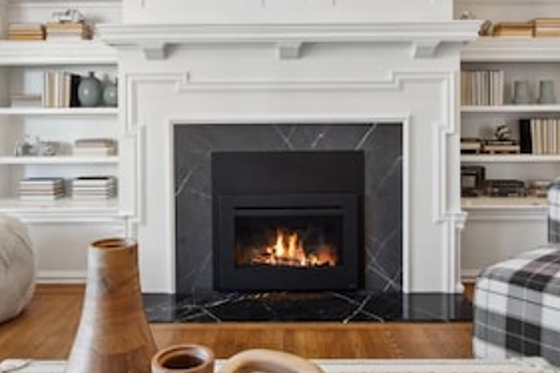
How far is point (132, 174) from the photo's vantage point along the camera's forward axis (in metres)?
3.07

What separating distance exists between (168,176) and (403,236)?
1.31 meters

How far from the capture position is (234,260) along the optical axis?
317cm

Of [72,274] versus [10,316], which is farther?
[72,274]

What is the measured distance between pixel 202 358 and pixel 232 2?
245 cm

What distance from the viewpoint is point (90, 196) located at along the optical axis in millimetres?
3531

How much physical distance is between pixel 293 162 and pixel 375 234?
1.93 ft

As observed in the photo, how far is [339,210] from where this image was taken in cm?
313

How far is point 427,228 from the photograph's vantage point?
123 inches

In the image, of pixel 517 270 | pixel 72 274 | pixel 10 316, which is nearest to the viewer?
pixel 517 270

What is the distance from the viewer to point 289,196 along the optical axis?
3.13 meters

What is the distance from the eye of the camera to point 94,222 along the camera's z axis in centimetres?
338

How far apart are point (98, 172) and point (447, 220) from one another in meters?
2.18

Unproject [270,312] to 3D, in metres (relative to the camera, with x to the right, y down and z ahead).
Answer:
(-0.05, 0.61, 2.91)

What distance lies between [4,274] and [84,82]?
4.12 feet

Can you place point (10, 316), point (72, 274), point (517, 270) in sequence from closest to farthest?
point (517, 270), point (10, 316), point (72, 274)

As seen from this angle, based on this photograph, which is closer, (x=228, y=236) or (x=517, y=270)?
(x=517, y=270)

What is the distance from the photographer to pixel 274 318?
2836mm

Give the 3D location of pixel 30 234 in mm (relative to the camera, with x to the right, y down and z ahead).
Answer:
(-1393, 254, 3256)

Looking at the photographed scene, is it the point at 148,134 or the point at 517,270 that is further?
the point at 148,134

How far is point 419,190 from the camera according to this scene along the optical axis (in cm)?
308

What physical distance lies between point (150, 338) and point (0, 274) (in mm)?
2074

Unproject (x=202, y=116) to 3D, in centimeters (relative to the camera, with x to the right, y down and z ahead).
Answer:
(-42, -38, 305)
